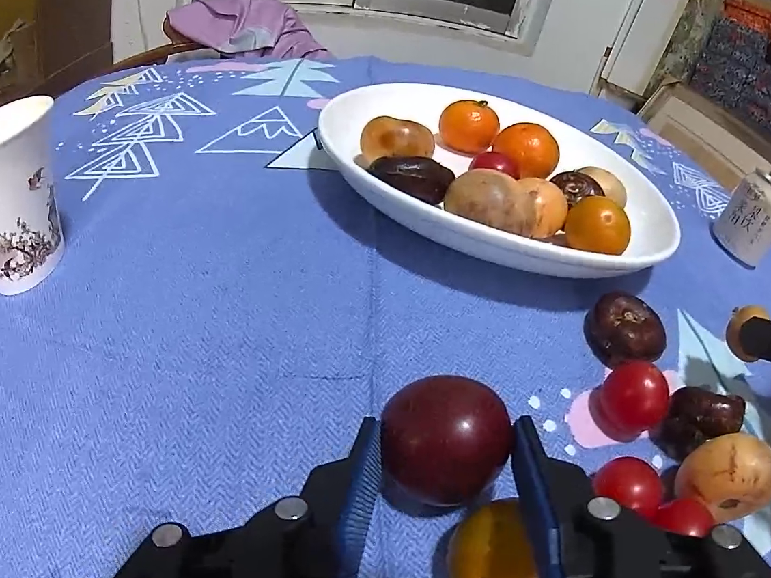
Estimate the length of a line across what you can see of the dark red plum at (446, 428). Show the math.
Real size ≈ 4.1 cm
Endpoints: (444, 374), (450, 509)
Apparent size = √((450 - 444)² + (509 - 374)²) = 135 px
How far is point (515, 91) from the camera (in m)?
0.496
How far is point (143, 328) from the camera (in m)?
0.142
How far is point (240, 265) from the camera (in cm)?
18.0
